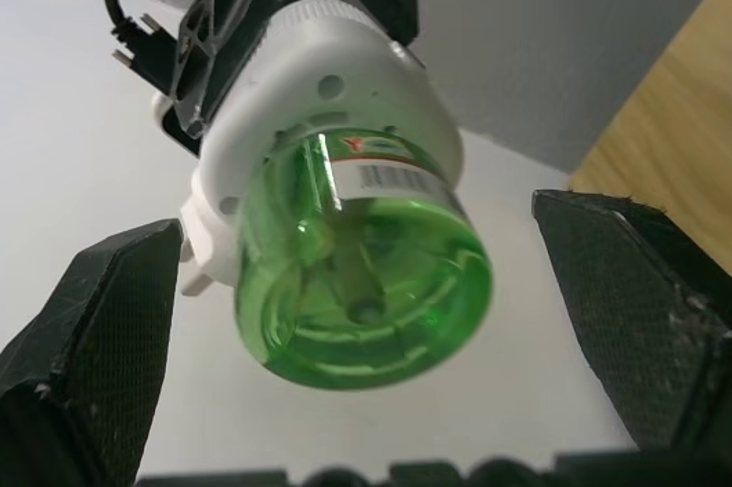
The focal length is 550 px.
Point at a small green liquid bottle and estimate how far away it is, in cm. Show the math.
Position in the image: (317, 324)
Opposite edges: (360, 387), (368, 131)
Size in pixels = √((368 − 360)² + (387 − 131)²) = 256 px
True size ≈ 5.0 cm
Distance from the camera = focal length × true size ÷ size in pixels = 550 × 5.0 ÷ 256 = 10.7 cm
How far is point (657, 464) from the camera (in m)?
0.054
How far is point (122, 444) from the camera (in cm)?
7.3
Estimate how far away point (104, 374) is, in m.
0.069
